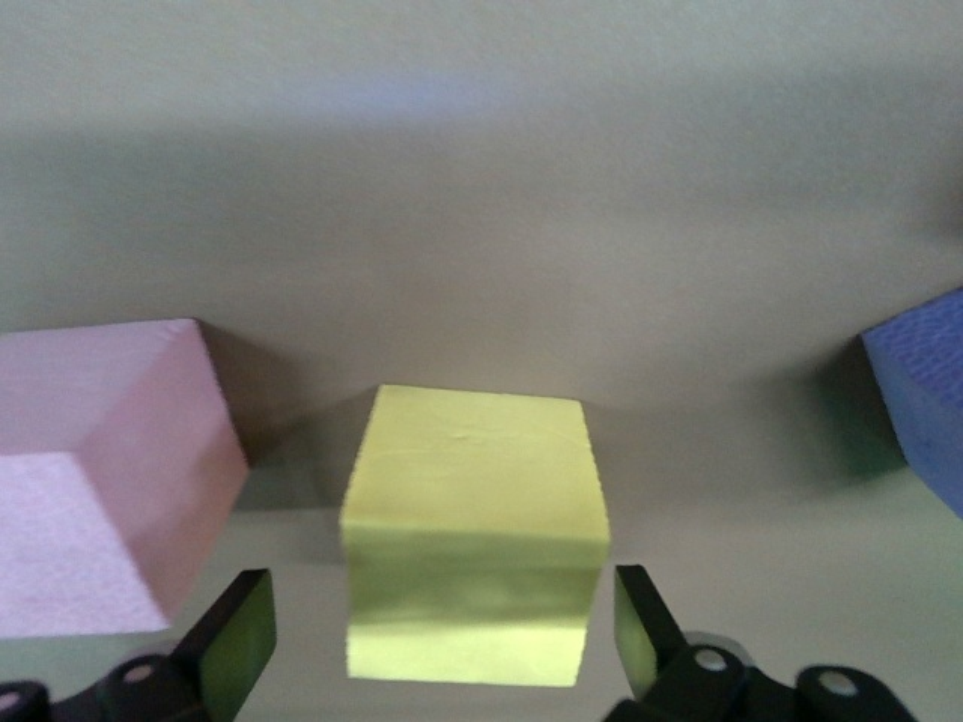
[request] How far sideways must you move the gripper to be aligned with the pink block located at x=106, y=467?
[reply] Left 0.074 meters
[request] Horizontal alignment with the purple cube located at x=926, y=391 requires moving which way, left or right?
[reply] Right
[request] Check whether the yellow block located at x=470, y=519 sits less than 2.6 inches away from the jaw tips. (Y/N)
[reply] Y
